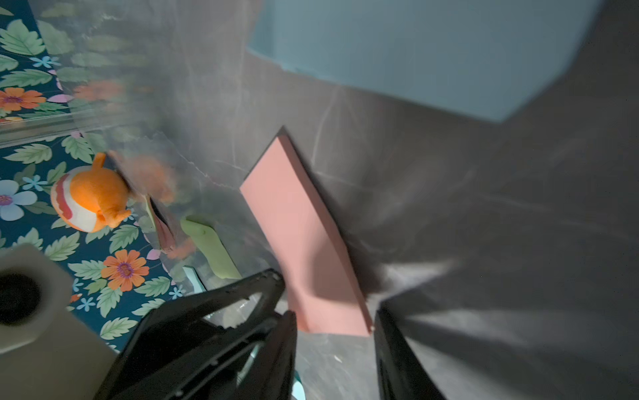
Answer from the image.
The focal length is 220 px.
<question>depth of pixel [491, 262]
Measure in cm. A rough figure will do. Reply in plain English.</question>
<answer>The camera sees pixel [491, 262] at a depth of 6 cm.</answer>
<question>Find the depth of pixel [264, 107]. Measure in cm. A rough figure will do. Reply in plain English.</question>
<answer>Pixel [264, 107] lies at roughly 9 cm from the camera.</answer>
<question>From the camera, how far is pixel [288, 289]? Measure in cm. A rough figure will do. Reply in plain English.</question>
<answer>Pixel [288, 289] lies at roughly 13 cm from the camera.</answer>
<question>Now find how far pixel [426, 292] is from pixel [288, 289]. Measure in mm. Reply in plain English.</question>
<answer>Measured in 3D, the distance from pixel [288, 289] to pixel [426, 292] is 82 mm.</answer>
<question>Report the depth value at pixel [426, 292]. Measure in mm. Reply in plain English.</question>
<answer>Along the camera's viewing axis, pixel [426, 292] is 76 mm out.</answer>
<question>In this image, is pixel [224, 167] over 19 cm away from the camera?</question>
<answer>no</answer>
